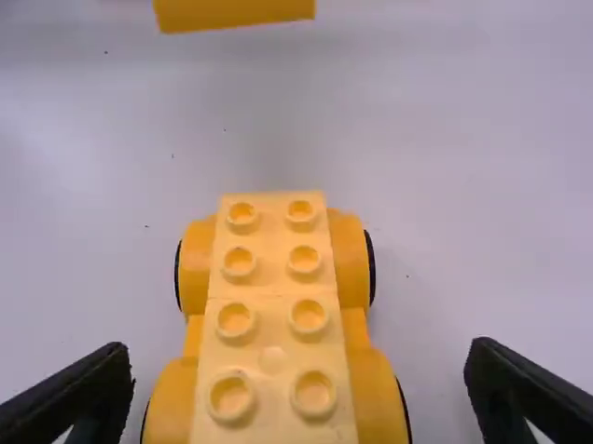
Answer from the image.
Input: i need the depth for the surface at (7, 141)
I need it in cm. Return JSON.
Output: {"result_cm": 19.9}
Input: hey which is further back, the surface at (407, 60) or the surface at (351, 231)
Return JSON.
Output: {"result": "surface at (407, 60)"}
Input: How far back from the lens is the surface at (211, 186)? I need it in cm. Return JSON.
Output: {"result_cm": 17.2}
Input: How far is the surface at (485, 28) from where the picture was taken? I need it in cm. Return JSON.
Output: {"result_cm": 29.6}
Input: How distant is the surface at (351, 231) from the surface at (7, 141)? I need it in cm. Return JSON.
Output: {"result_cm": 20.1}
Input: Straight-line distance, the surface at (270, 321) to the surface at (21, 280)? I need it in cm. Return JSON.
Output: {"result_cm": 11.3}
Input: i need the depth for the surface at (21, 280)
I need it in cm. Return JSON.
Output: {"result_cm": 13.8}
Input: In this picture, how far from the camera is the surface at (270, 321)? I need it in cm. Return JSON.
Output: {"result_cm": 8.3}
